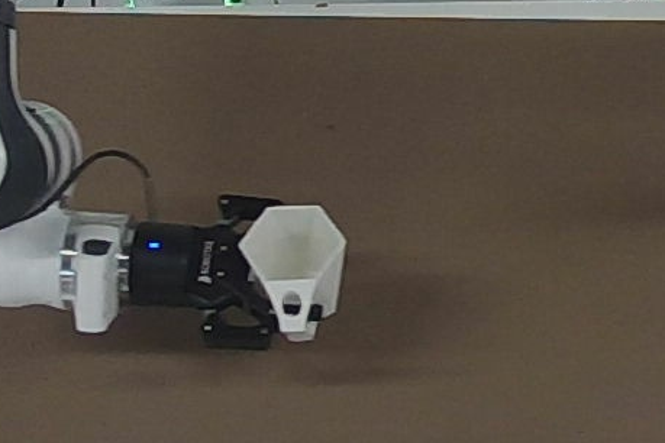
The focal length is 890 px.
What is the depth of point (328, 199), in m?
1.068
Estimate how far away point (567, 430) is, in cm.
90.3
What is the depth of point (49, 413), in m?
0.903
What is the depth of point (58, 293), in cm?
74.4
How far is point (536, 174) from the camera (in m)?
1.092
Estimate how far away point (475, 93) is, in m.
1.169
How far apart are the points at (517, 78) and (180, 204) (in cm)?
46.1
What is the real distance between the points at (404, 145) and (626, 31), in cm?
37.1
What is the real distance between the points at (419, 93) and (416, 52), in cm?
7.1
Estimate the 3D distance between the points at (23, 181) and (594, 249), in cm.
61.8
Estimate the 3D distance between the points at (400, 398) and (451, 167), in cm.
30.7
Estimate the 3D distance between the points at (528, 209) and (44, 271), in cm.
54.2
